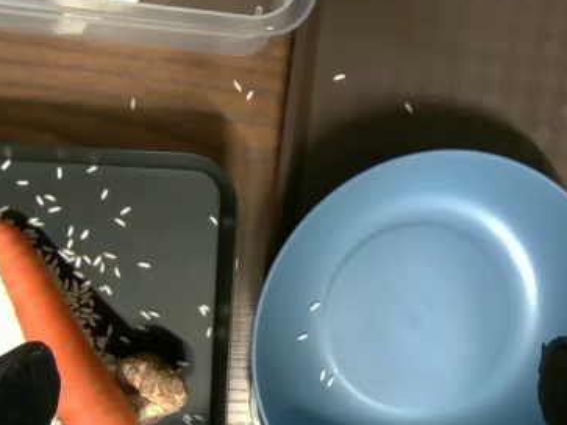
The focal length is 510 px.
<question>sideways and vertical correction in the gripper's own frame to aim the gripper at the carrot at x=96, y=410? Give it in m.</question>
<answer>left by 0.097 m, down by 0.131 m</answer>
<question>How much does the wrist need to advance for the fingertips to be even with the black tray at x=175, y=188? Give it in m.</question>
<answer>~0.185 m</answer>
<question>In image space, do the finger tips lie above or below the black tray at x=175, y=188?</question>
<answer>below</answer>
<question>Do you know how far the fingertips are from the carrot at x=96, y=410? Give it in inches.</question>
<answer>~7.5 in</answer>
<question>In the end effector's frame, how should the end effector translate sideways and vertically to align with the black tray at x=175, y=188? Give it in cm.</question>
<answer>left by 6.9 cm, down by 5.4 cm</answer>
